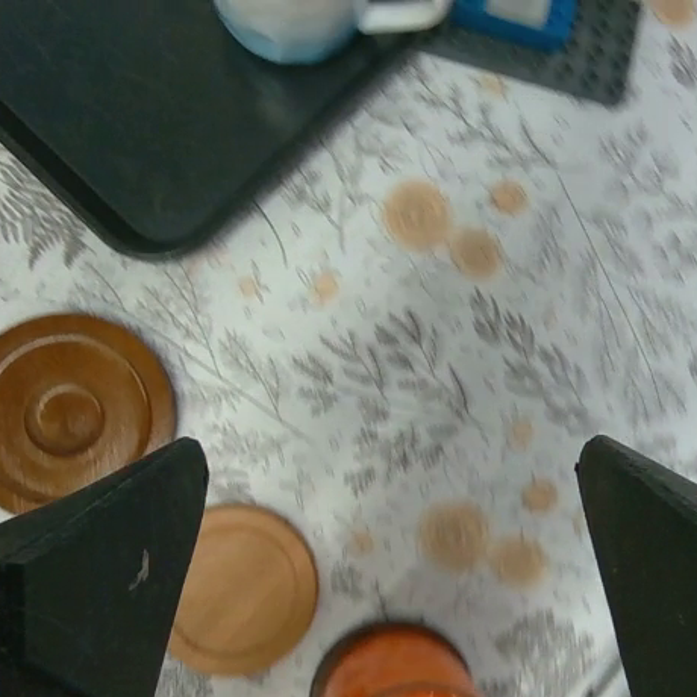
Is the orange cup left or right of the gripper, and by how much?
0.1 cm left.
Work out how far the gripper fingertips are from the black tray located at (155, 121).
About 29.2 cm.
